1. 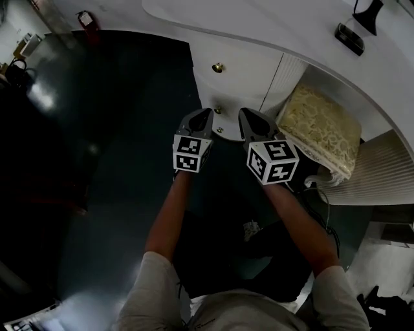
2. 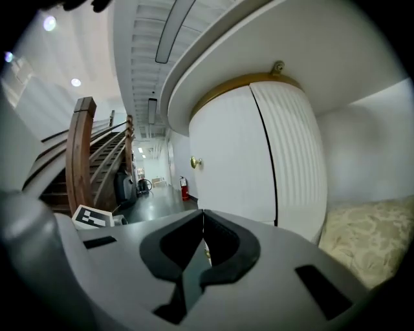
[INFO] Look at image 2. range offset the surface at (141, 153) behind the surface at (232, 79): 340.1 cm
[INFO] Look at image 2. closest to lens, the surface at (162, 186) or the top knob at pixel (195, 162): the top knob at pixel (195, 162)
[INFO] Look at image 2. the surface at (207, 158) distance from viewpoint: 19.0 cm
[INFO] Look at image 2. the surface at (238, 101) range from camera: 14.1 cm
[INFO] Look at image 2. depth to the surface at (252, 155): 13.6 cm
